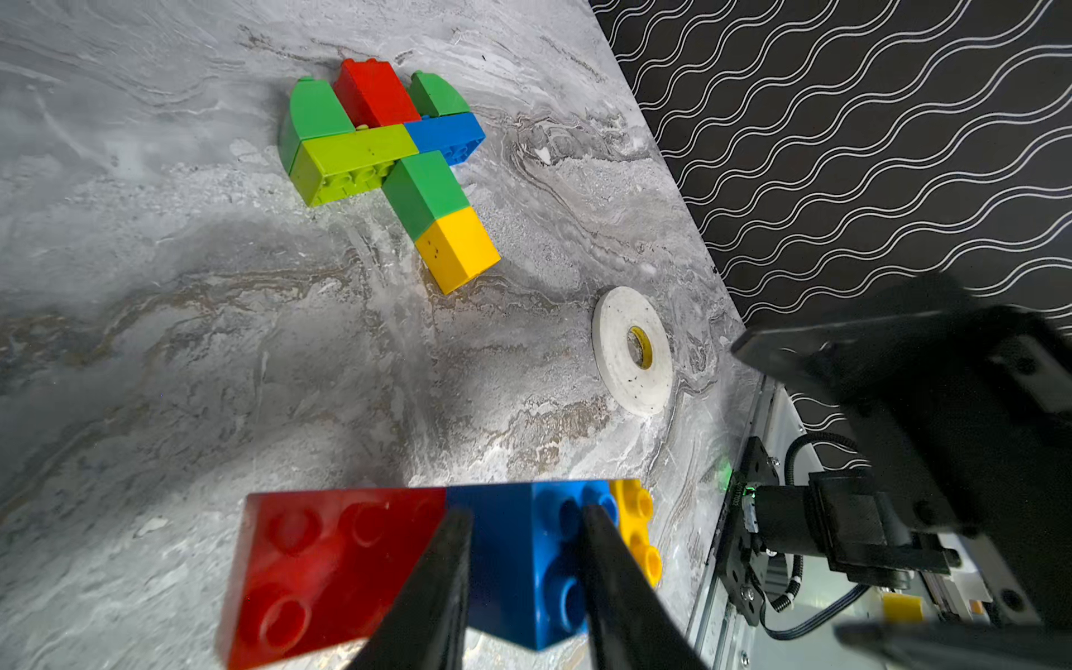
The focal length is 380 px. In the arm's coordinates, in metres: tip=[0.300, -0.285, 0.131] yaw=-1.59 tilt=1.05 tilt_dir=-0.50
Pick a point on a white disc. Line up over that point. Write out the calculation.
White disc: at (638, 384)
Going straight down, the gripper lands at: (528, 529)
Gap right in the picture ≈ 0.225 m
Gap up in the picture ≈ 0.091 m
Picture right, in the arm's axes = (cos(yaw), sin(yaw)) = (cos(-1.59), sin(-1.59)) = (-0.019, -1.000)
Picture up, in the arm's axes = (-sin(yaw), cos(yaw)) = (1.000, -0.019)
Move = gap right × picture right + gap up × picture up = 0.225 × (-0.019, -1.000) + 0.091 × (1.000, -0.019) = (0.087, -0.227) m
New position = tip + move = (0.300, -0.285) + (0.087, -0.227) = (0.387, -0.512) m
Length of the move = √(0.087² + (-0.227)²) = 0.243 m
Lined up before moving (within 0.02 m)? 0.243 ≥ 0.02, so no
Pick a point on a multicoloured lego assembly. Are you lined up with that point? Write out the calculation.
Multicoloured lego assembly: at (366, 133)
Going straight down, the gripper lands at: (528, 529)
Gap right in the picture ≈ -0.040 m
Gap up in the picture ≈ 0.176 m
Picture right, in the arm's axes = (cos(yaw), sin(yaw)) = (cos(-1.59), sin(-1.59)) = (-0.019, -1.000)
Picture up, in the arm's axes = (-sin(yaw), cos(yaw)) = (1.000, -0.019)
Move = gap right × picture right + gap up × picture up = -0.040 × (-0.019, -1.000) + 0.176 × (1.000, -0.019) = (0.177, 0.037) m
New position = tip + move = (0.300, -0.285) + (0.177, 0.037) = (0.477, -0.248) m
Length of the move = √(0.177² + 0.037²) = 0.181 m
Lined up (within 0.02 m)? 0.181 ≥ 0.02, so no
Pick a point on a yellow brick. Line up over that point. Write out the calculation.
Yellow brick: at (455, 247)
Going straight down, the gripper lands at: (528, 529)
Gap right in the picture ≈ 0.019 m, ignoring height (the point only appears left of the landing spot because of the viewpoint)
Gap up in the picture ≈ 0.134 m
Picture right, in the arm's axes = (cos(yaw), sin(yaw)) = (cos(-1.59), sin(-1.59)) = (-0.019, -1.000)
Picture up, in the arm's axes = (-sin(yaw), cos(yaw)) = (1.000, -0.019)
Move = gap right × picture right + gap up × picture up = 0.019 × (-0.019, -1.000) + 0.134 × (1.000, -0.019) = (0.134, -0.022) m
New position = tip + move = (0.300, -0.285) + (0.134, -0.022) = (0.434, -0.307) m
Length of the move = √(0.134² + (-0.022)²) = 0.136 m
Lined up before moving (within 0.02 m)? 0.136 ≥ 0.02, so no
